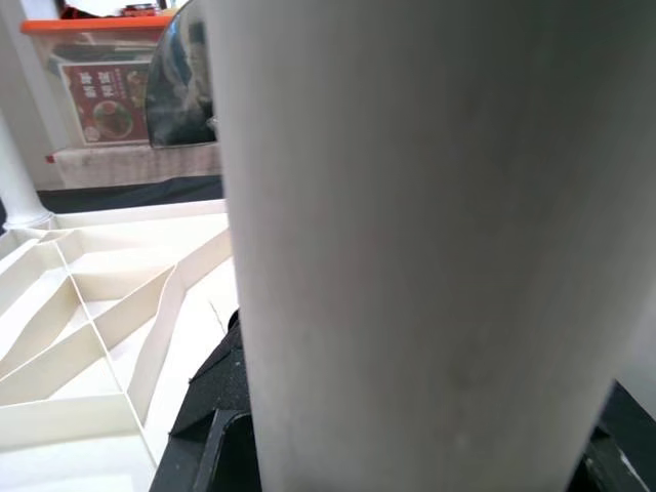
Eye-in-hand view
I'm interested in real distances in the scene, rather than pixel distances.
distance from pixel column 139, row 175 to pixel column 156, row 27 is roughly 30 centimeters
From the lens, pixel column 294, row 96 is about 4 centimeters away.
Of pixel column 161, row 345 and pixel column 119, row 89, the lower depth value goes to pixel column 161, row 345.
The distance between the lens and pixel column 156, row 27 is 81 centimeters.
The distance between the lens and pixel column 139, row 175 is 89 centimeters.
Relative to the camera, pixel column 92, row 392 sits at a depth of 27 centimeters.
